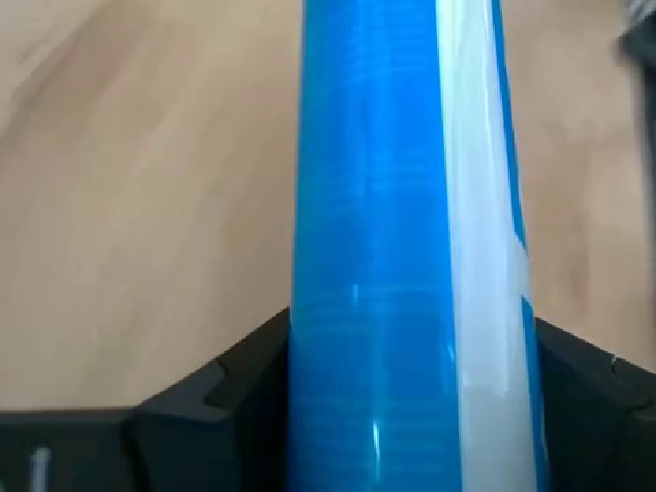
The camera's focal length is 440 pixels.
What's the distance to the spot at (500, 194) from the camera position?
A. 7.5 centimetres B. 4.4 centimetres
A.
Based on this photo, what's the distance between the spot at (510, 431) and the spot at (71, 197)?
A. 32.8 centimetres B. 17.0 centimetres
B.
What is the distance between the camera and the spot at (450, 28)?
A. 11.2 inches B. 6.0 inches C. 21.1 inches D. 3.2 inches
D.
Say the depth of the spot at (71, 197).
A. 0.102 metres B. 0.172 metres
B.
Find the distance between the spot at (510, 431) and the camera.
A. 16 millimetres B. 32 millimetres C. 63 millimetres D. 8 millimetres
C.
